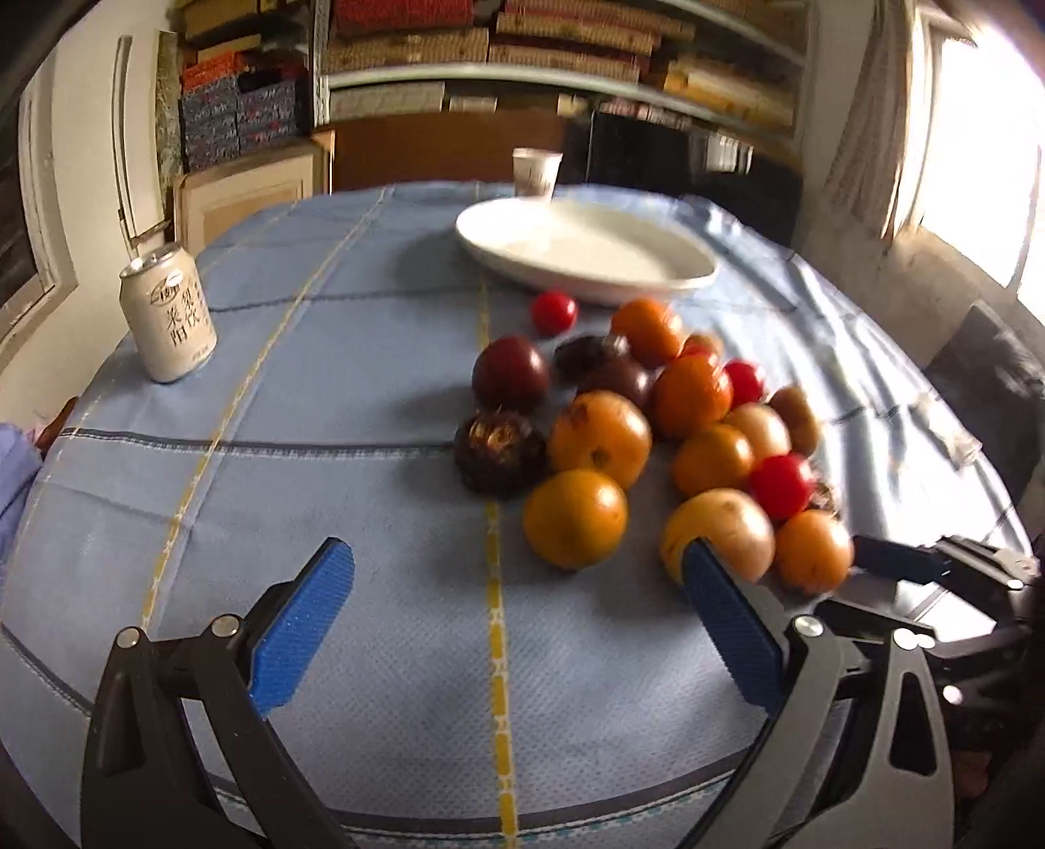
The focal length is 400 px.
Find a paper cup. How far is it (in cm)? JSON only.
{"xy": [536, 172], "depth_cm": 49.2}
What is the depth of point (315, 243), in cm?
39.5
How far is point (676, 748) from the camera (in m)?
0.09
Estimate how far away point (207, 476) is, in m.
0.16
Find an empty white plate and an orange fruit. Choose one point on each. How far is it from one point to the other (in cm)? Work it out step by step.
Empty white plate: at (588, 252), depth ~ 39.6 cm
Orange fruit: at (575, 520), depth ~ 13.7 cm
Offset in the image plane ~ 22.9 cm
Depth offset = 39.6 - 13.7 = 25.9 cm
Distance = sqrt(offset in the image plane**2 + depth offset**2) = sqrt(22.9**2 + 25.9**2) = 34.6 cm
